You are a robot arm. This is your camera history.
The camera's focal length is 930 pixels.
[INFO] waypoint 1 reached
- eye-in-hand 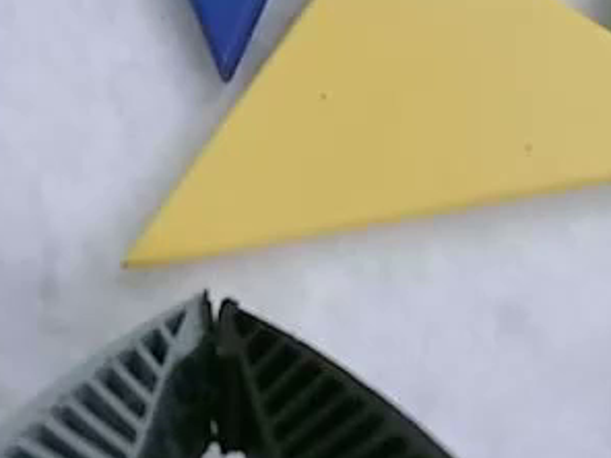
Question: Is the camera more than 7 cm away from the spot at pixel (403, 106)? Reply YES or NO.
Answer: YES

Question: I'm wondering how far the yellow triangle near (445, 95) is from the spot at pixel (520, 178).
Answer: 1.6 cm

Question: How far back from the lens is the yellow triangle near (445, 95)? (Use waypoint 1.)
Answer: 13.3 cm

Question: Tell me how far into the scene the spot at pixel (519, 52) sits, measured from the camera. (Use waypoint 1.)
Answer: 13.2 cm

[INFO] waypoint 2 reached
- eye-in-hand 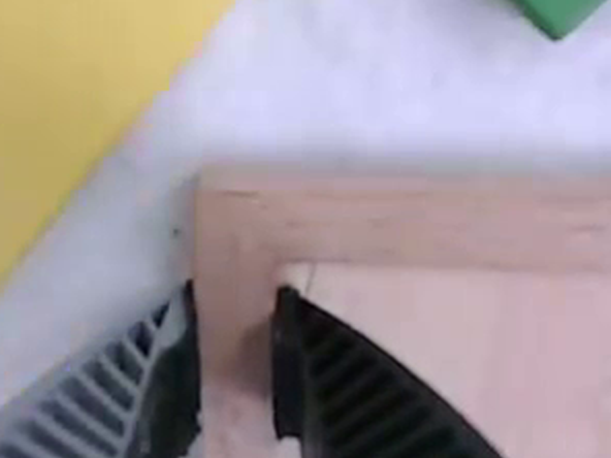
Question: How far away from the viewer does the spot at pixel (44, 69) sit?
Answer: 9.9 cm

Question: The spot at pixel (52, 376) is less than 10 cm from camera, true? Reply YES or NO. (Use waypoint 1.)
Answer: NO

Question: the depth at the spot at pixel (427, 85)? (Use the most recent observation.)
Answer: 11.1 cm

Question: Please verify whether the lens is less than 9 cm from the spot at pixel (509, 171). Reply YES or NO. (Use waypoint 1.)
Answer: NO

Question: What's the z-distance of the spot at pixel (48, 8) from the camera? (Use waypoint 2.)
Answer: 9.7 cm

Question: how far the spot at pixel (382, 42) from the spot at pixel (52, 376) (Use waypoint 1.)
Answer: 6.9 cm

